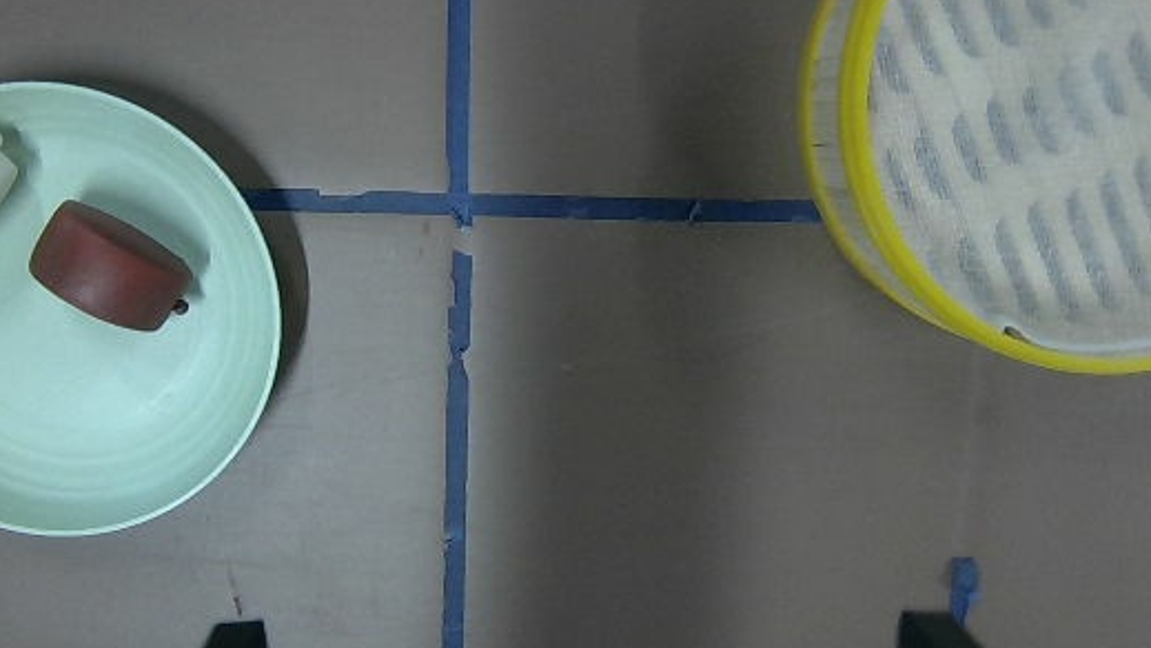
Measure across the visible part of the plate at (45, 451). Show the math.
Actual span ≈ 20.3 cm
Opposite edges: (48, 83), (48, 535)
Span in pixels = 535 - 83 = 452 px
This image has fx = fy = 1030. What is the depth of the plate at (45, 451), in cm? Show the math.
Distance from the camera = focal length × actual span / span in pixels = 1030 × 20.3 / 452 = 46.3 cm
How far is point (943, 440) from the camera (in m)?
0.48
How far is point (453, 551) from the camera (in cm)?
49.1
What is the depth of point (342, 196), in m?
0.47
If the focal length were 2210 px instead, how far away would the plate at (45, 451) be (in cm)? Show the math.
Distance from the camera = focal length × actual span / span in pixels = 2210 × 20.3 / 452 = 99.3 cm
